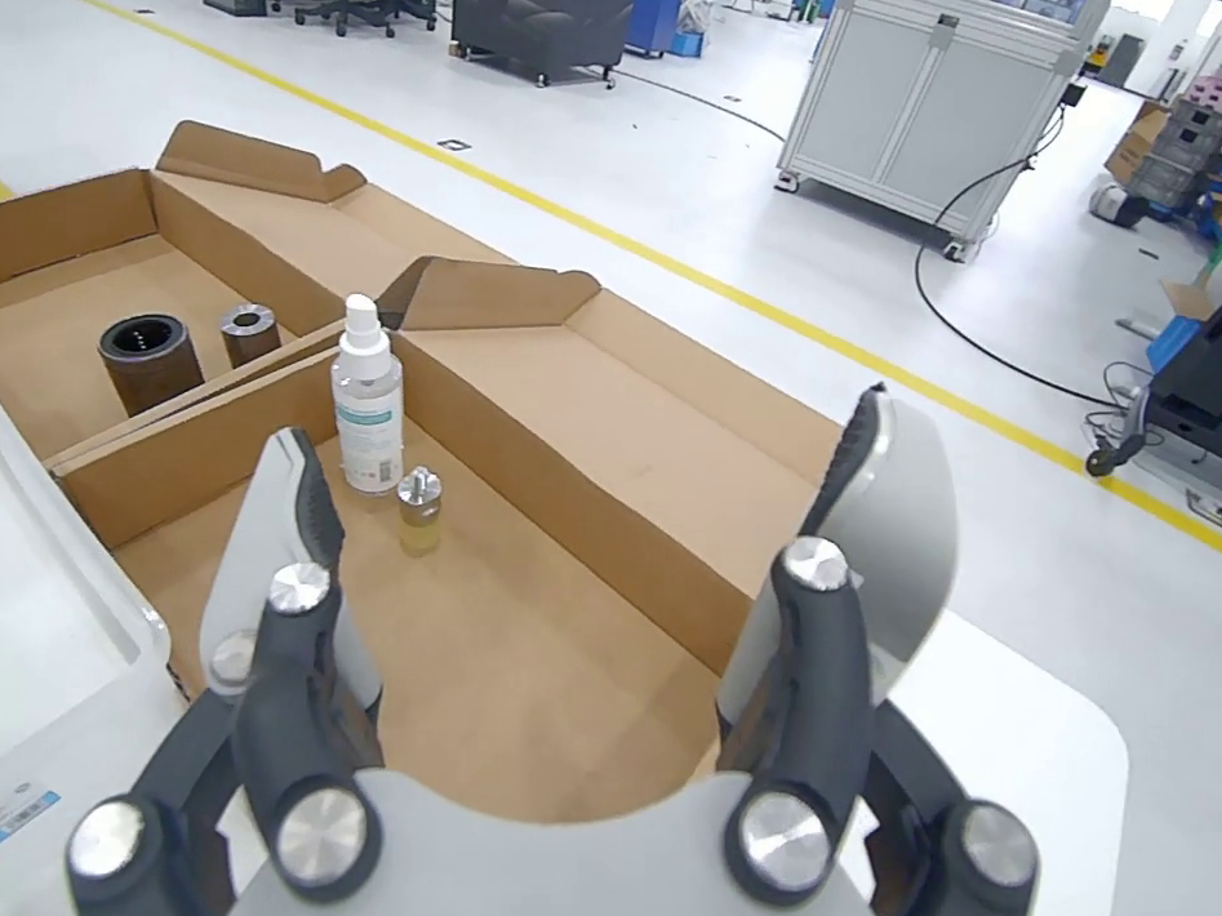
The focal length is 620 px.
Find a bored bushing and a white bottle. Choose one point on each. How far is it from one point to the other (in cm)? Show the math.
Bored bushing: at (146, 352), depth ≈ 37.7 cm
White bottle: at (364, 370), depth ≈ 34.4 cm
Gap in the image plane ≈ 14.8 cm
Depth gap = 37.7 - 34.4 = 3.3 cm
Distance = √(gap in the image plane² + depth gap²) = √(14.8² + 3.3²) = 15.2 cm
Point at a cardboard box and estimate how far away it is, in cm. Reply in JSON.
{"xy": [622, 480], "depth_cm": 37.3}
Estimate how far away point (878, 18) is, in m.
2.35
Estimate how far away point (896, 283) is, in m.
2.29
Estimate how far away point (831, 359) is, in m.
1.80
